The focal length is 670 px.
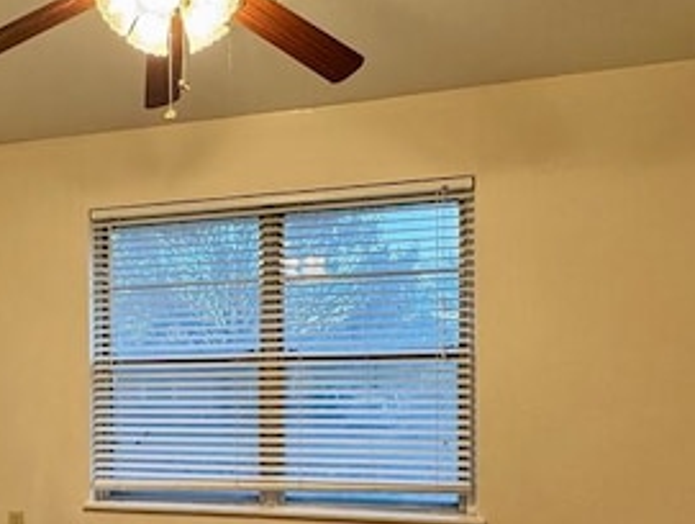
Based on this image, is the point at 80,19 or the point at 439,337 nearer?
the point at 80,19

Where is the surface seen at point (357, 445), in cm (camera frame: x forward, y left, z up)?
(301, -3, -83)

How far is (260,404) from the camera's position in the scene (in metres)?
3.07

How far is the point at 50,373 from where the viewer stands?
10.1 feet

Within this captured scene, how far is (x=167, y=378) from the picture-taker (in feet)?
10.2

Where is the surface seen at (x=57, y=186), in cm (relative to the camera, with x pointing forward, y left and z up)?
(324, 145, 38)

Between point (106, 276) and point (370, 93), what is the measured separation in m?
1.45

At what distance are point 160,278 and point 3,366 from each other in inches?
36.3

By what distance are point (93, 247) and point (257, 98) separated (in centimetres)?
104

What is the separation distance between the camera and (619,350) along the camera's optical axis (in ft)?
9.75

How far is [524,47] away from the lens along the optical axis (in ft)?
9.53

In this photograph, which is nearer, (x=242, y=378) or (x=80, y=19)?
(x=80, y=19)

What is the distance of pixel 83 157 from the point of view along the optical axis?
3.26m

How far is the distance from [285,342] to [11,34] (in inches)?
69.6

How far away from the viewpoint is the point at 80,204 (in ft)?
10.6

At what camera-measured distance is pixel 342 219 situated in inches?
126

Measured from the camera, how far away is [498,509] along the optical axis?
2876mm

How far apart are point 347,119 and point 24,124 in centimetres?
149

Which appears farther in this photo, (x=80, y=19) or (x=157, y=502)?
(x=157, y=502)

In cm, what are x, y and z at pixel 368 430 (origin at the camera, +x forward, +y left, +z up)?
(302, -7, -76)

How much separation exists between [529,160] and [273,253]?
1.11m
